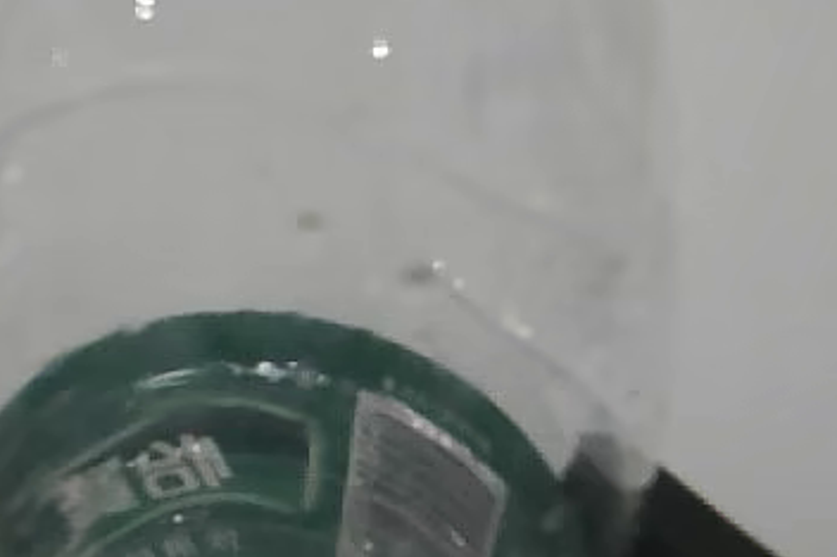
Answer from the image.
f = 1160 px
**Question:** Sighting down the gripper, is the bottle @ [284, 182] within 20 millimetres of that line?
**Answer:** No

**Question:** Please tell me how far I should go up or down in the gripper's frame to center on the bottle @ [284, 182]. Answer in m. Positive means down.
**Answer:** 0.034

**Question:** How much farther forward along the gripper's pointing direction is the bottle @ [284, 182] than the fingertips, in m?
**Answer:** 0.167

